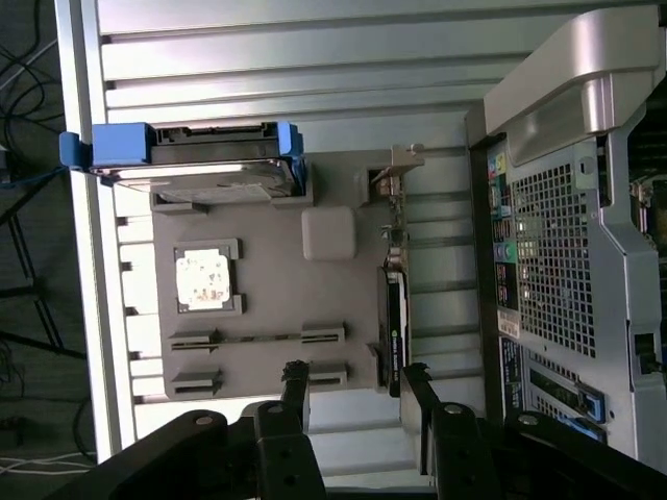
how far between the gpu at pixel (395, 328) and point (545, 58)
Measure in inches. 7.3 inches
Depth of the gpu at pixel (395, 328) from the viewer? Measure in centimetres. 28.4 centimetres
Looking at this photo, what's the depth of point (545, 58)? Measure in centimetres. 22.4 centimetres
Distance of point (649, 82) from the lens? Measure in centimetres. 19.7 centimetres
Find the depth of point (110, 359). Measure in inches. 14.4 inches
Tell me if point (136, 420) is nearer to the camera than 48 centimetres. yes
